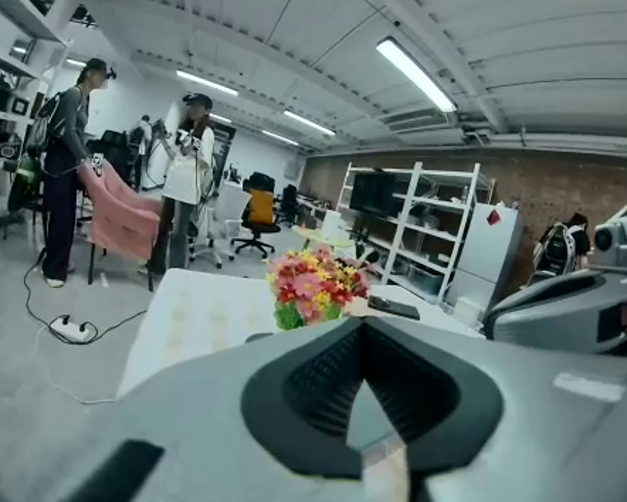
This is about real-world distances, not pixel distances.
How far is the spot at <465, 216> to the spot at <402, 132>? 6.6 feet
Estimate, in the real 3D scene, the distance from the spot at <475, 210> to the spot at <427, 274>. 3.4 feet
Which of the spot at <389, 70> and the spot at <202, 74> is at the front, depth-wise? the spot at <389, 70>
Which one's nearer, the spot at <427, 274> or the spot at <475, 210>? the spot at <475, 210>
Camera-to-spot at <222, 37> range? 6.5 feet
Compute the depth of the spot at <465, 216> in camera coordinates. 7.1 feet
